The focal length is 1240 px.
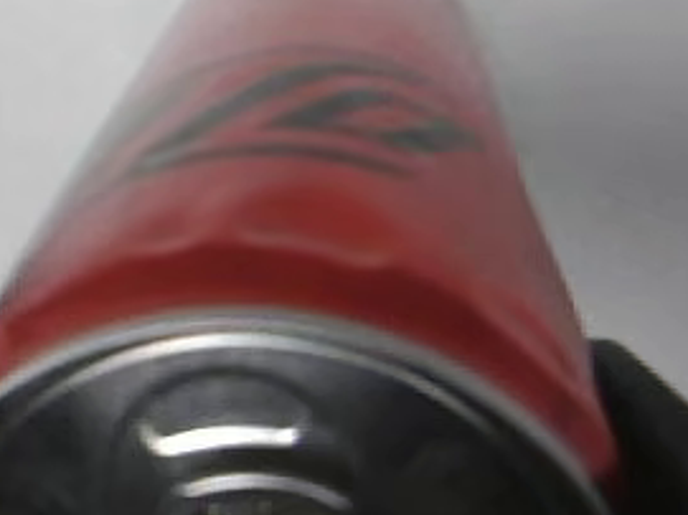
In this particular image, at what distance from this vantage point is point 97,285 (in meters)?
0.088

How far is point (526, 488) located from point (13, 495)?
0.035 meters

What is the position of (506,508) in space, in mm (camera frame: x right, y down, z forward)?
(11, 17, 87)

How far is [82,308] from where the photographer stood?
0.283 feet

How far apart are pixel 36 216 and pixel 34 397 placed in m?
0.196

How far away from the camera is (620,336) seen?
0.288 meters

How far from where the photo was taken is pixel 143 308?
8.4 centimetres

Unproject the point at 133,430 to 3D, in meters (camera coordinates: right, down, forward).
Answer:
(-0.014, 0.012, 0.085)

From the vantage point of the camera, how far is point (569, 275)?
28.2cm

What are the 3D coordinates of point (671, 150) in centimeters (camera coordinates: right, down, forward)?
(7.0, -2.3, 27.2)

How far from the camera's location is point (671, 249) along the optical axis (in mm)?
281

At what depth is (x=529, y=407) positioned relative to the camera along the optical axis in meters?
0.086

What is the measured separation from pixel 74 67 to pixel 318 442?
0.192 metres

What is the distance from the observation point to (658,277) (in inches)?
11.15

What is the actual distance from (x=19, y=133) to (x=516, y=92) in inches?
4.23

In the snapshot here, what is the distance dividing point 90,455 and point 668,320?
0.725 feet

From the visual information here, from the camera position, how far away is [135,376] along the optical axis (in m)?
0.083

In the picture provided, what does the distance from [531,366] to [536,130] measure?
0.185 m
